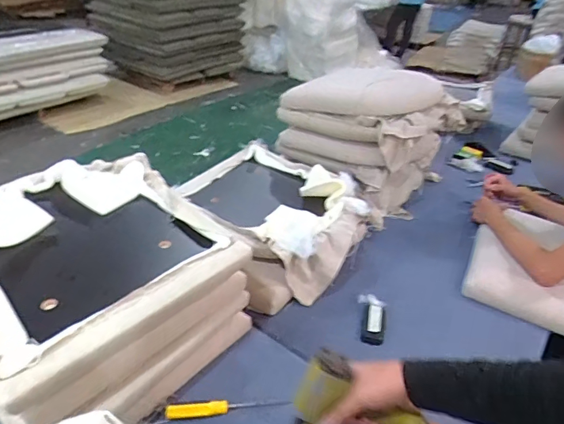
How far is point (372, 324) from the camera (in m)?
0.98
